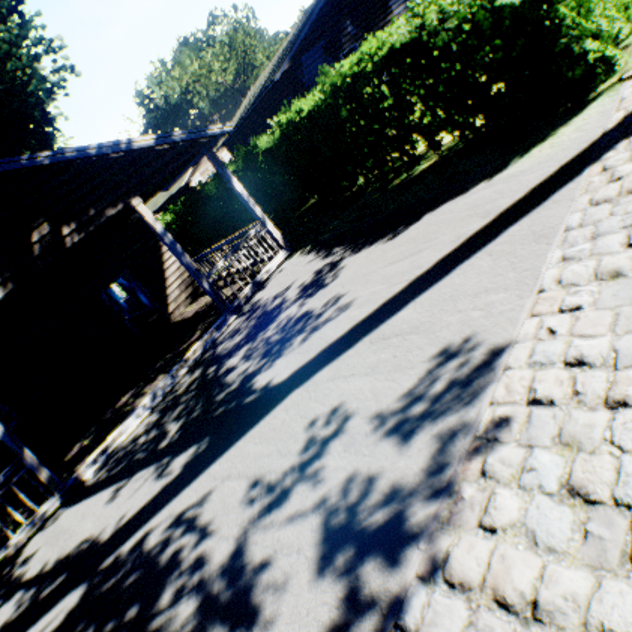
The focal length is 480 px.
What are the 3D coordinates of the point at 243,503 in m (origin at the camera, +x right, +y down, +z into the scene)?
(-0.79, 1.95, 5.30)

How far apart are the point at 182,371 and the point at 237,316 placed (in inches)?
74.6

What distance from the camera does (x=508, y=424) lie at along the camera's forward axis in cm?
394

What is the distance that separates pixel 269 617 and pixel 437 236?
5509mm

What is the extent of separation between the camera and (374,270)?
8.08 metres

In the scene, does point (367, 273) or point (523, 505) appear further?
point (367, 273)

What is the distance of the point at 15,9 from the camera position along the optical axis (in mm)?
14881

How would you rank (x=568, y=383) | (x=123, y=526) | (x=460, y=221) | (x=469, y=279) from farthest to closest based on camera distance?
(x=460, y=221) > (x=123, y=526) > (x=469, y=279) > (x=568, y=383)

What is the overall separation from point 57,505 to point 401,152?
9845mm

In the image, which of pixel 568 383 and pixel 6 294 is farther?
pixel 6 294

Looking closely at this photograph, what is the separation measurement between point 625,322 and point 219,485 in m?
4.43

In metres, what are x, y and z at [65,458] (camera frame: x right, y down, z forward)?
(-5.71, 3.19, 10.75)

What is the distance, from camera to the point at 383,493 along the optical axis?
4202mm

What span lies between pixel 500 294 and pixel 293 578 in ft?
11.0

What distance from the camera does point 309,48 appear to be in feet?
65.6

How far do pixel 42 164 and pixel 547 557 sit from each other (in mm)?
9733

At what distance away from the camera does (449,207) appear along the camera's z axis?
815 cm

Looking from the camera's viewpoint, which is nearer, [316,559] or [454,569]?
[454,569]

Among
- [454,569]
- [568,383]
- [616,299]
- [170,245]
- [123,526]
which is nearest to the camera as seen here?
[454,569]

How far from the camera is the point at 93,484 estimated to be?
8637 millimetres

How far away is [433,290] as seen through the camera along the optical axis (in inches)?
249

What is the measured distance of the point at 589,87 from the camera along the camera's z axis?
8387 mm

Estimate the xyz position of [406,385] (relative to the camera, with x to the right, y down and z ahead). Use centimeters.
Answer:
(88, 67, 513)
